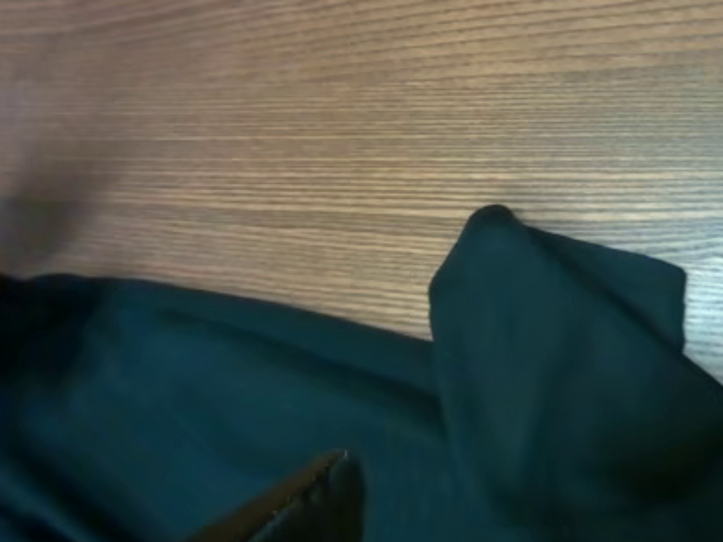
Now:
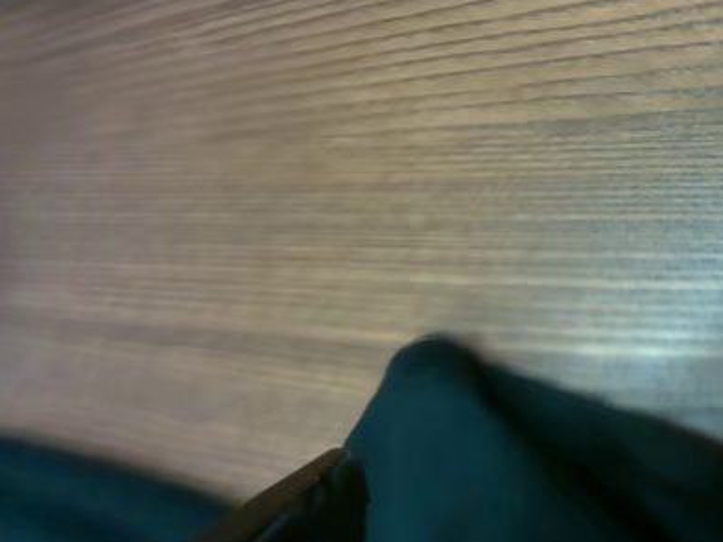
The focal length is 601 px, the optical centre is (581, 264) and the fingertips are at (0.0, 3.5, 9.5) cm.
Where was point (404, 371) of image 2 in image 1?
[477, 227]
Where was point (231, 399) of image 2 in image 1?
[341, 260]
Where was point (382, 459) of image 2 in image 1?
[465, 282]
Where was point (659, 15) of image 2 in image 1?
[637, 3]
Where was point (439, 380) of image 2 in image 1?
[502, 232]
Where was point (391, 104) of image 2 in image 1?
[451, 58]
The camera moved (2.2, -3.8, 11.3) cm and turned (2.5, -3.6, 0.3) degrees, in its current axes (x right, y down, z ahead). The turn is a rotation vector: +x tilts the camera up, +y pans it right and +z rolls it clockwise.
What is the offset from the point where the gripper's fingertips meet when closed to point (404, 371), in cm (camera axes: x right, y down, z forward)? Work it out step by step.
In image 1: (477, 227)
Lens distortion: small
Without the rotation = (477, 227) rotated by (-2.5, 3.6, -0.3) degrees = (516, 254)
Disparity in y = 254 - 371 = -117 px
Pixels from centre = 254 - 264 = -10 px
Depth = (focal length * move down - pixels from centre * move ahead) / disparity = (601 * (-3.8) - (-10) * 11.3) / (-117) = (-2283.8 - (-113)) / (-117) = -2170.8 / (-117) = 18.6 cm
Right of the camera = (x - centre x) * depth / focal length = (404 - 581) * 18.6 / 601 = -5.5 cm
Down from the camera = (y - centre y) * depth / focal length = (371 - 264) * 18.6 / 601 = 3.3 cm
From the fingertips = (right, down, depth) - fingertips = (-5.5, 3.3, 18.6) - (0.0, 3.5, 9.5) = (-5.5, -0.2, 9.1) cm
If I closed now, would that point be between the fingertips? no
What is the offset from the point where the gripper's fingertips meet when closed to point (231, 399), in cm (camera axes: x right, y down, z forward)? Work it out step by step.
In image 1: (341, 260)
Lens distortion: small
Without the rotation = (341, 260) rotated by (-2.5, 3.6, -0.3) degrees = (384, 287)
Disparity in x = 384 - 231 = 153 px
Pixels from centre = 384 - 581 = -197 px
Depth = (focal length * move right - pixels from centre * move ahead) / disparity = (601 * 2.2 - (-197) * 11.3) / 153 = (1322.2 - (-2226.1)) / 153 = 3548.3 / 153 = 23.2 cm
Right of the camera = (x - centre x) * depth / focal length = (231 - 581) * 23.2 / 601 = -13.5 cm
Down from the camera = (y - centre y) * depth / focal length = (399 - 264) * 23.2 / 601 = 5.2 cm
From the fingertips = (right, down, depth) - fingertips = (-13.5, 5.2, 23.2) - (0.0, 3.5, 9.5) = (-13.5, 1.7, 13.7) cm
If I closed now, would that point be between the fingertips? no
